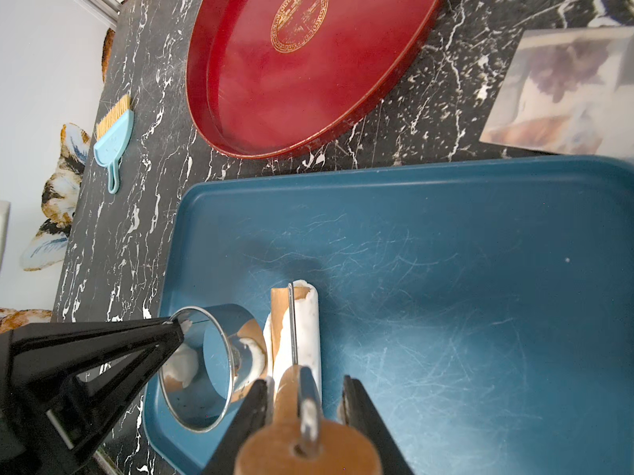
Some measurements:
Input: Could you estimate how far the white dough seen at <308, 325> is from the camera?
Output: Around 20.0 cm.
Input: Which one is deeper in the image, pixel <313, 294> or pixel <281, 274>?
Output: Pixel <281, 274>.
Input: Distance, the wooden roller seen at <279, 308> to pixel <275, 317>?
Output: Around 0.7 cm.
